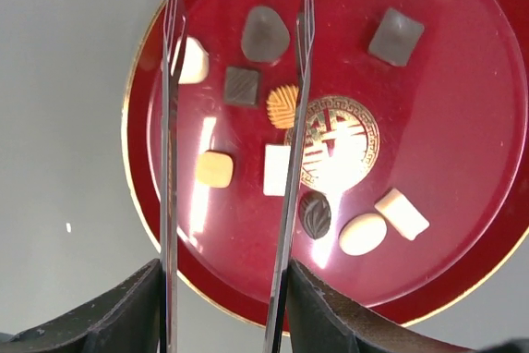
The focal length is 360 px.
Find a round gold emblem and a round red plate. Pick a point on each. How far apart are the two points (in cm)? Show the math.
Round gold emblem: pixel (341, 149), depth ~ 27.2 cm
Round red plate: pixel (448, 111), depth ~ 26.1 cm
Gap in the image plane ~ 8.0 cm
Depth gap = 27.2 - 26.1 = 1.1 cm
Total distance = sqrt(gap in the image plane**2 + depth gap**2) = sqrt(8.0**2 + 1.1**2) = 8.1 cm
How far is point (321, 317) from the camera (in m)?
0.09
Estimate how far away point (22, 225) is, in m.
0.31
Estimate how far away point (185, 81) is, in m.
0.26
